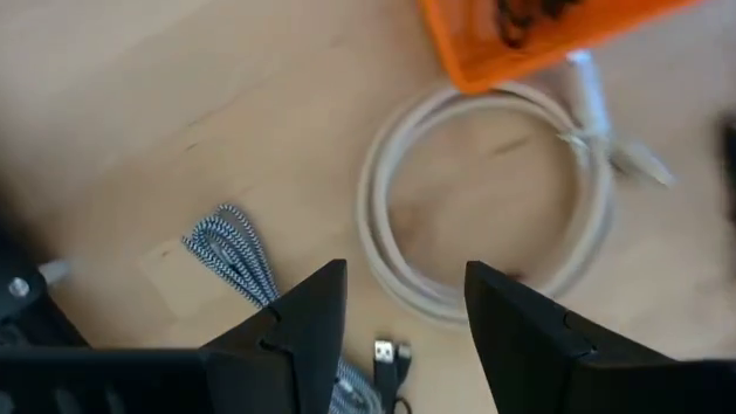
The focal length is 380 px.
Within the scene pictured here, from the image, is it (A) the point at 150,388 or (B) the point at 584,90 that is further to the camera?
(B) the point at 584,90

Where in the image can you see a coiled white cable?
[489,207]

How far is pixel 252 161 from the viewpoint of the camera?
215 millimetres

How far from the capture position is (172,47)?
200 millimetres

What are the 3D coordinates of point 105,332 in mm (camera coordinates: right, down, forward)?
(-165, 79, 236)

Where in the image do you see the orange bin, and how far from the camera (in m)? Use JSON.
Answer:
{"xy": [542, 30], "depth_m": 0.192}

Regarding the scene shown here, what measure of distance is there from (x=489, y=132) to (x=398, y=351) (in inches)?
5.75

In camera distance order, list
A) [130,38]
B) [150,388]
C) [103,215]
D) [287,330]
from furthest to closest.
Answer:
1. [103,215]
2. [130,38]
3. [287,330]
4. [150,388]

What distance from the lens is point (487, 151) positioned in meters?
0.216

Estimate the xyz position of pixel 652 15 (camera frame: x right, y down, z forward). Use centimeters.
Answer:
(11.8, -7.9, 15.5)

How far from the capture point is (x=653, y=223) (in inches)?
8.99

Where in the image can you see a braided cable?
(245, 249)

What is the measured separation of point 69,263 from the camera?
226 mm

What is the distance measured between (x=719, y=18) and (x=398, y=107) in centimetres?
17.9

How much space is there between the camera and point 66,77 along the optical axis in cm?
20.2

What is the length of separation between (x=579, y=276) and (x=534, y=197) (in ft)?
0.203

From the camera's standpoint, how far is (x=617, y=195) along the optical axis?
0.735 ft

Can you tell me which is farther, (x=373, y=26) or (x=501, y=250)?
(x=501, y=250)

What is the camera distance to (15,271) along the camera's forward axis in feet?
0.665

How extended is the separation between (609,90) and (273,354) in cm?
23.1
